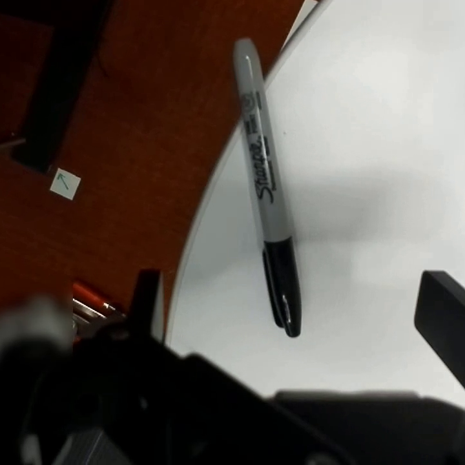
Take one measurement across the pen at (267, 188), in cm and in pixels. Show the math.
True size ≈ 13.6 cm
Edge pixels: (241, 39), (293, 336)
Size in pixels = √((293 - 241)² + (336 - 39)²) = 302 px
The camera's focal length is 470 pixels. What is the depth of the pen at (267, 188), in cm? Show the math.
Distance from the camera = focal length × true size / size in pixels = 470 × 13.6 / 302 = 21.2 cm
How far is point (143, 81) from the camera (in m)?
0.916
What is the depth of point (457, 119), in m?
0.205
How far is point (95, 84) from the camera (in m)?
0.920
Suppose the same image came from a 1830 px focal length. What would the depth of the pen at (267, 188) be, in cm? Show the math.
Distance from the camera = focal length × true size / size in pixels = 1830 × 13.6 / 302 = 82.4 cm
